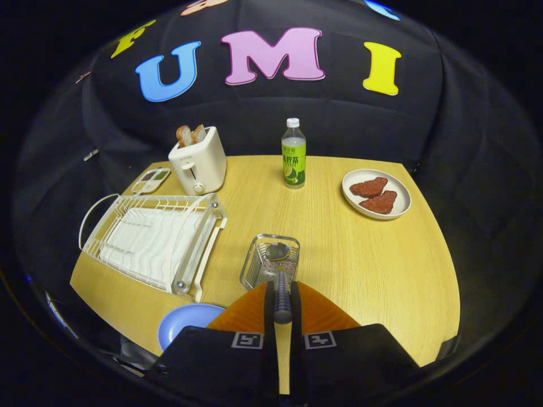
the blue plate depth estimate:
22.4 centimeters.
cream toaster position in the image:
(198, 164)
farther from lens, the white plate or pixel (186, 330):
The white plate.
